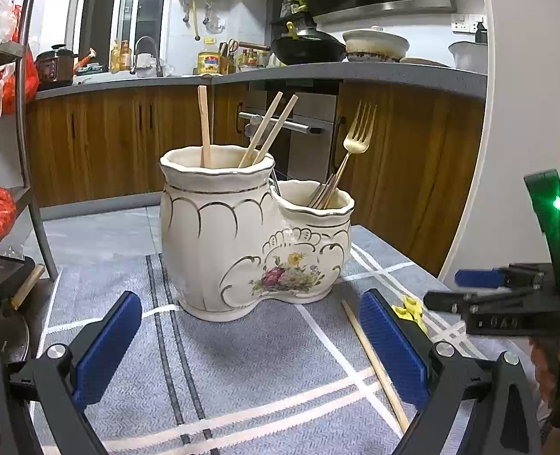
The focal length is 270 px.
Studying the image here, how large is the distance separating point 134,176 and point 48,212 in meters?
0.62

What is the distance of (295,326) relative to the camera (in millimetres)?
227

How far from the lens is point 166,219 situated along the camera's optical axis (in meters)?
0.18

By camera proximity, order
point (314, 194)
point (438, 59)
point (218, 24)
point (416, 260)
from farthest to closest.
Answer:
point (218, 24) → point (438, 59) → point (416, 260) → point (314, 194)

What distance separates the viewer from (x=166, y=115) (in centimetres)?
135.5

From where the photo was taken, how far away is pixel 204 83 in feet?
4.49

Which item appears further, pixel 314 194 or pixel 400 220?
pixel 400 220

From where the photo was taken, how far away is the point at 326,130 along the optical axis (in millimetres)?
700

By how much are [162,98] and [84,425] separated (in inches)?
62.89

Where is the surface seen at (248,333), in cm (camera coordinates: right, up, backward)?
(-2.5, -8.8, -21.3)

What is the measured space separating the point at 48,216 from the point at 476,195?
1.89 meters

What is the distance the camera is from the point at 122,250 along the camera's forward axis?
111.0 cm

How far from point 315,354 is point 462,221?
0.29 meters

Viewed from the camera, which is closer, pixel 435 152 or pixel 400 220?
pixel 435 152

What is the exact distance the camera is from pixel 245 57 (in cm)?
161.1

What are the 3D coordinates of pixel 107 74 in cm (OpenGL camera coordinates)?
(-121.8, 112.1, -144.6)

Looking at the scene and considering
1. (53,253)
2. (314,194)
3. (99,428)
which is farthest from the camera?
(53,253)

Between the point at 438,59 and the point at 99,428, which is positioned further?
the point at 438,59

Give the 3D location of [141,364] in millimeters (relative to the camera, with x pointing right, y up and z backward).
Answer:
(-99, -103, -163)

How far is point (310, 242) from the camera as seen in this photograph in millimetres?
216

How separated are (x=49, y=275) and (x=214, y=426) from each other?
93.9 cm

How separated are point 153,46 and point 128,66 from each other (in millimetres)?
245

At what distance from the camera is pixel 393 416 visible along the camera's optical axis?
0.15 meters
